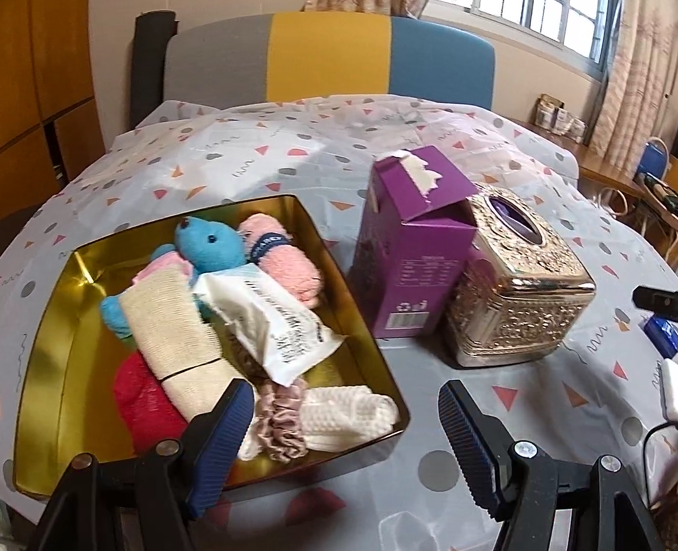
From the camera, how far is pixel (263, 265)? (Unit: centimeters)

~27.6 cm.

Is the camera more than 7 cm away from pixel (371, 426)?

Yes.

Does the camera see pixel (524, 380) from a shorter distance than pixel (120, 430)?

No.

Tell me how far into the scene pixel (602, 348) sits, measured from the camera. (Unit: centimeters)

~27.4 cm.

